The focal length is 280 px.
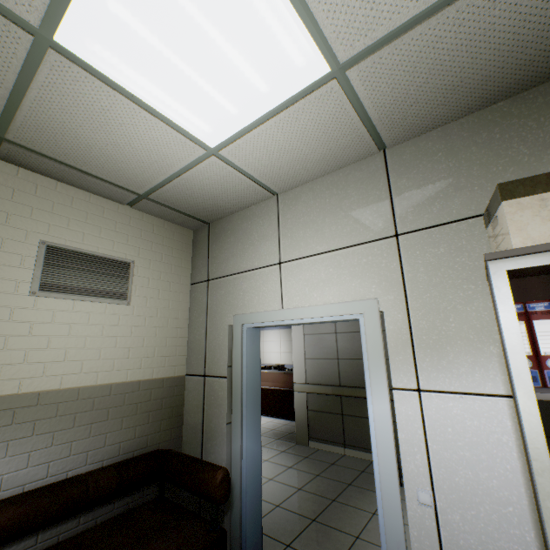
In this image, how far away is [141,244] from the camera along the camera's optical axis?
2.87 m

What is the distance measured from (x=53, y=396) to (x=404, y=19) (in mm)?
3180

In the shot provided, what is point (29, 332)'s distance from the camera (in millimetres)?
2057

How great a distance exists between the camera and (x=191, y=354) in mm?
3026

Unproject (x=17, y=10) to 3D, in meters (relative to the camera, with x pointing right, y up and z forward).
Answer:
(-1.09, 1.12, 1.18)

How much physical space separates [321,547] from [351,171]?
11.4 ft

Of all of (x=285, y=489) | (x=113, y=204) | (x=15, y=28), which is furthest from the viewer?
(x=285, y=489)

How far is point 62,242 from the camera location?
2.32 metres

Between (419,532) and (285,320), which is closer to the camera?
(419,532)

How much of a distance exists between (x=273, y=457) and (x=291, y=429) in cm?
169

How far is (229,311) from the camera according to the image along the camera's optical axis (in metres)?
2.80

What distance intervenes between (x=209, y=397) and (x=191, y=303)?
104 cm

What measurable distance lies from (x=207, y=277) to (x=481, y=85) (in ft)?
8.81

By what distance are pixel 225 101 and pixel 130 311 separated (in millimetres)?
2039

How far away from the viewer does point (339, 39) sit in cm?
133

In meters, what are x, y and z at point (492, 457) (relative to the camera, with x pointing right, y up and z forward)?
(1.12, -0.93, 1.43)

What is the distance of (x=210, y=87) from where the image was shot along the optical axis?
1554 mm

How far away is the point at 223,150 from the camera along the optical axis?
206cm

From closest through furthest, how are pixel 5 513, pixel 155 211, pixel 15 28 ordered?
pixel 15 28 < pixel 5 513 < pixel 155 211

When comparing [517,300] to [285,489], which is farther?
[285,489]

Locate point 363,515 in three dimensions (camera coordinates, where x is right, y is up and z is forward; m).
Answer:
(1.00, -2.73, 3.15)

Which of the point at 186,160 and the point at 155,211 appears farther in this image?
the point at 155,211

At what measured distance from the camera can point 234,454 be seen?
241 centimetres
